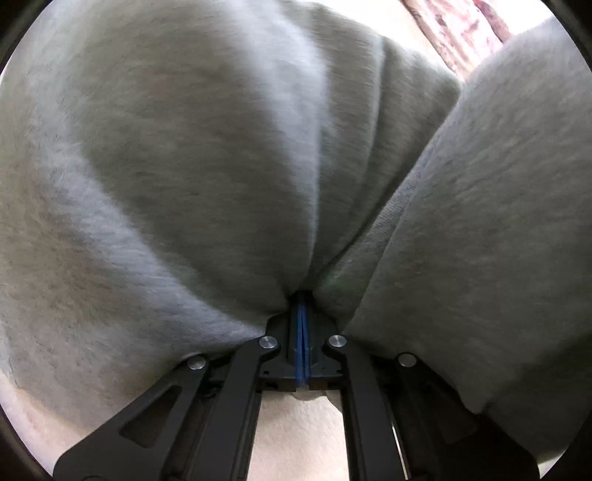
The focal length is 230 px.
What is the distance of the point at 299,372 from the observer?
2.67 inches

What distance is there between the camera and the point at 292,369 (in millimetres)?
69

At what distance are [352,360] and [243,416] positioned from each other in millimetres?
39

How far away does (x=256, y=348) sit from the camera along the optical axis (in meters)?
0.07

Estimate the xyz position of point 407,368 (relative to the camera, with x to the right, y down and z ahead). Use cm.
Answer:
(3.8, 4.4, 6.3)

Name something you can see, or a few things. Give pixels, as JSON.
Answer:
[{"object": "large grey fleece garment", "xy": [229, 155]}, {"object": "pink floral quilt", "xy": [459, 26]}]

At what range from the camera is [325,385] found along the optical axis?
0.07 meters

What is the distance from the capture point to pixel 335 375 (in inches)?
2.60

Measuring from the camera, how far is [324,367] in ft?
0.23

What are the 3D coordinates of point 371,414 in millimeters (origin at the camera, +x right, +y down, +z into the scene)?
(20, 47, 46)

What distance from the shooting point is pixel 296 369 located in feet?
0.23

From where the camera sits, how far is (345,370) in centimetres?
6.5
